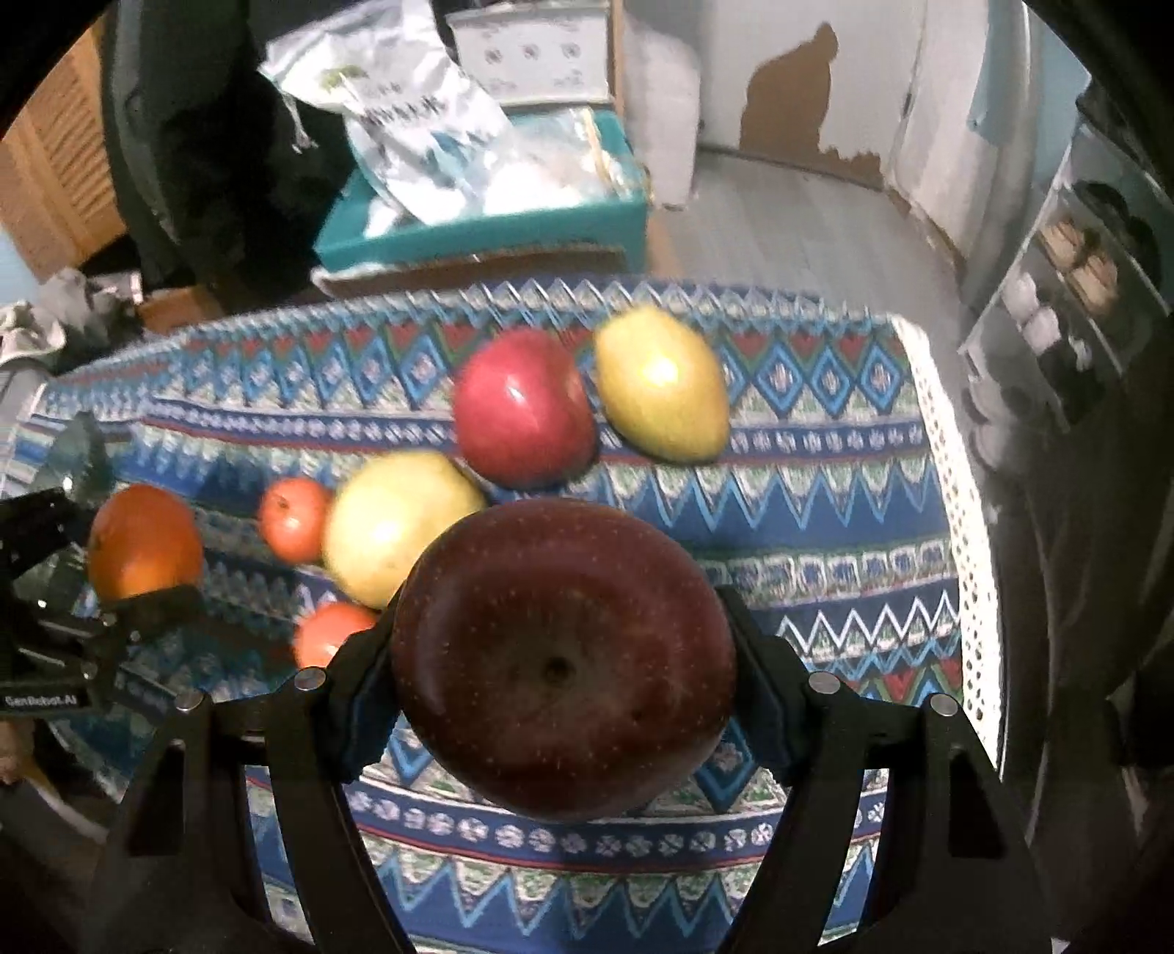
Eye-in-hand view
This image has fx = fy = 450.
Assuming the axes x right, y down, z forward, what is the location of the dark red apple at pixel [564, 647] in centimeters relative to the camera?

[0.0, 2.8, 6.9]

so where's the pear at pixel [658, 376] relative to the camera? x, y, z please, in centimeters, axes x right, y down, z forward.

[4.0, -4.3, 19.4]

